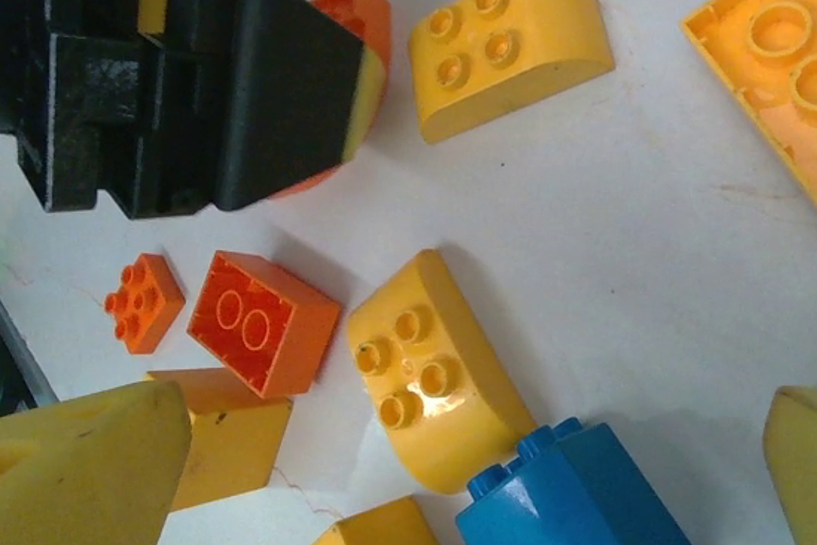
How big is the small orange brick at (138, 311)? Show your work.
Real span ≈ 3.6 cm
Edge pixels: (120, 339), (169, 265)
Span in the image = √((169 - 120)² + (339 - 265)²) = 89 px
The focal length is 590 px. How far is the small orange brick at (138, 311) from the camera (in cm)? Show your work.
Distance = focal length · real span / span in the image = 590 · 3.6 / 89 = 23.9 cm
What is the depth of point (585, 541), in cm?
11.3
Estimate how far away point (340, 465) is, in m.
0.188
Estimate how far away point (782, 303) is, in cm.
13.0
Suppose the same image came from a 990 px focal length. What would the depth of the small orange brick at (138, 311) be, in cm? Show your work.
Distance = focal length · real span / span in the image = 990 · 3.6 / 89 = 40.0 cm
